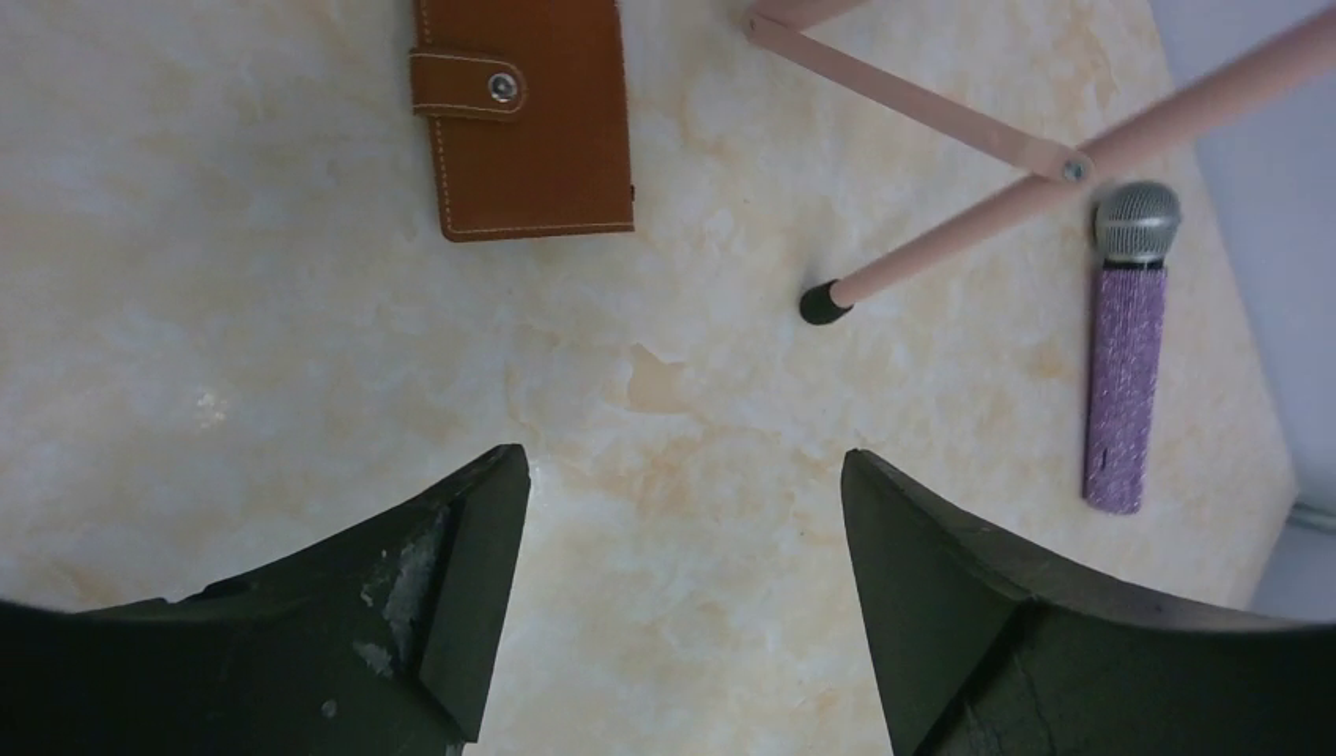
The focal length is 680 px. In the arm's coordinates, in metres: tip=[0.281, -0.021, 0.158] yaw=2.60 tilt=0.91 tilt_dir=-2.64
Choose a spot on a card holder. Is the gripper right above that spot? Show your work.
Card holder: pixel (530, 117)
Going straight down, the gripper lands at: (482, 391)
Error right in the image ≈ 0.015 m
Error up in the image ≈ 0.103 m
Image right, in the arm's axes = (cos(yaw), sin(yaw)) = (cos(2.60), sin(2.60)) = (-0.857, 0.516)
Image up, in the arm's axes = (-sin(yaw), cos(yaw)) = (-0.516, -0.857)
Move = error right × image right + error up × image up = 0.015 × (-0.857, 0.516) + 0.103 × (-0.516, -0.857) = (-0.066, -0.081) m
Target = tip + move = (0.281, -0.021) + (-0.066, -0.081) = (0.215, -0.102) m
Distance to move = √((-0.066)² + (-0.081)²) = 0.104 m
Lined up (within 0.02 m)? 0.104 ≥ 0.02, so no
